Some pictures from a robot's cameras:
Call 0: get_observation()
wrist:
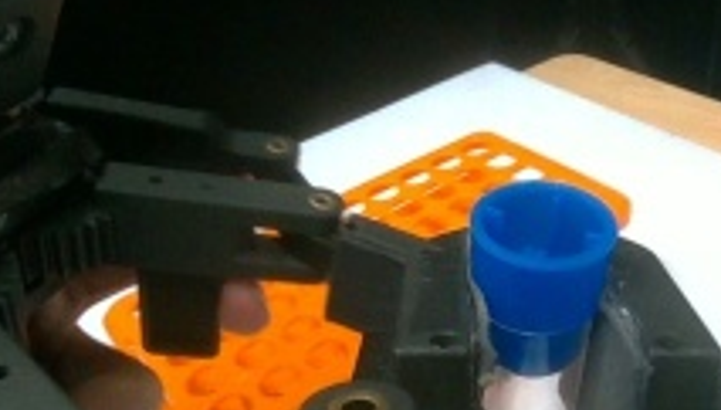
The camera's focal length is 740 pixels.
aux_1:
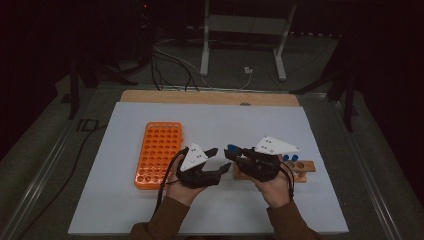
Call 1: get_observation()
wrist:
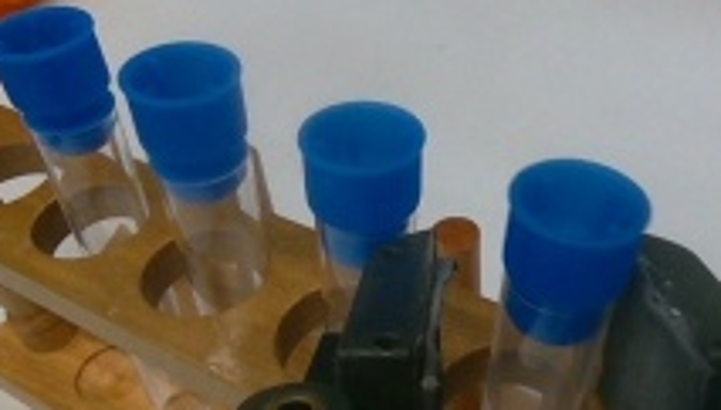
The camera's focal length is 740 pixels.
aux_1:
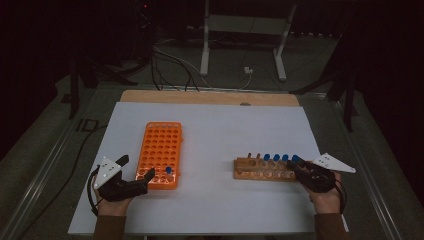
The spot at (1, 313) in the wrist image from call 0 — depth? Around 13.7 cm.
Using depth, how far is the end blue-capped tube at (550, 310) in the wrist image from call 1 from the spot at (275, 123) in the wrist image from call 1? Straight line: 25.7 cm.
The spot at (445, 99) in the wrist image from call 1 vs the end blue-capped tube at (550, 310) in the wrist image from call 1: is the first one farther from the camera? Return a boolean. true
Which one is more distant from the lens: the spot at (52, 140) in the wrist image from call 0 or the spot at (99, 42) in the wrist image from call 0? The spot at (99, 42) in the wrist image from call 0 is further.
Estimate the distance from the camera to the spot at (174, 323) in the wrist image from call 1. The spot at (174, 323) in the wrist image from call 1 sits about 12.6 cm away.
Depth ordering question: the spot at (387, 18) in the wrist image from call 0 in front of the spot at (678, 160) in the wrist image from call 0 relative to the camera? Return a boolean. false
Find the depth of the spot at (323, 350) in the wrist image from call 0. It's roughly 31.5 cm from the lens.
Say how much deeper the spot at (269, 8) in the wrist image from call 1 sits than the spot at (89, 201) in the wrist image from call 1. Roughly 26.4 cm.
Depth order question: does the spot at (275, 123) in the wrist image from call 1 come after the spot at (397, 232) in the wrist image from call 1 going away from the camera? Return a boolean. true
